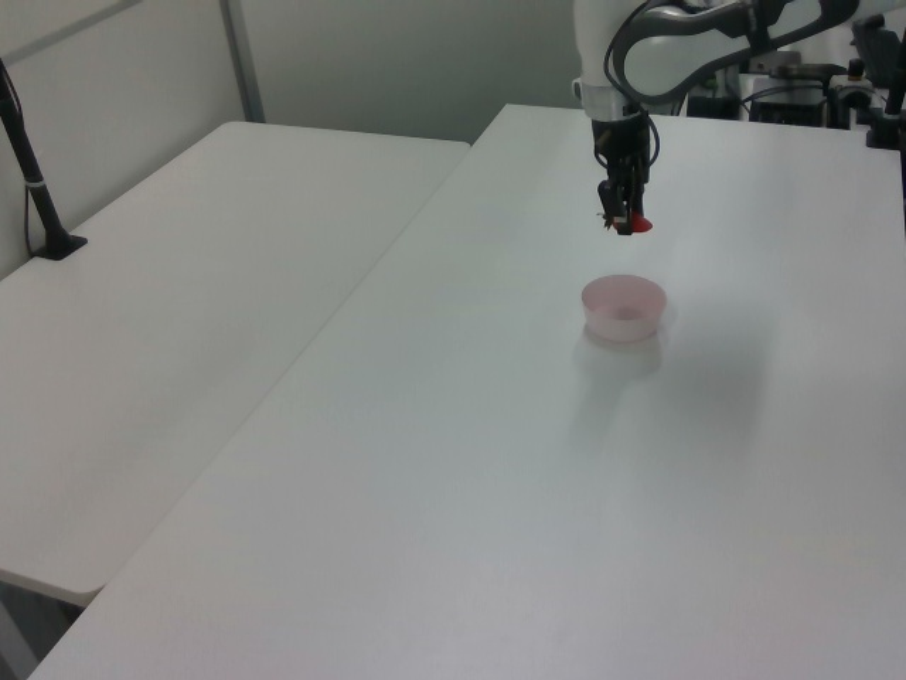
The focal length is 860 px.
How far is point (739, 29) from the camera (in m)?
0.908
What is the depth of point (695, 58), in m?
0.938
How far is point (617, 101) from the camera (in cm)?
109.3
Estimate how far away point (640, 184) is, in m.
1.224
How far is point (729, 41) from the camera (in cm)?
91.8
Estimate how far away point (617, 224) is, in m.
1.217
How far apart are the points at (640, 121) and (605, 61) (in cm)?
9.9
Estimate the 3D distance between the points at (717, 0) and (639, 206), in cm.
31.0
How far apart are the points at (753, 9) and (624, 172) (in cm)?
30.6
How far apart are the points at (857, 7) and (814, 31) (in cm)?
4.4
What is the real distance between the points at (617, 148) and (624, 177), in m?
0.048
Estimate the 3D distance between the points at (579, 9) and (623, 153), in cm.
19.6
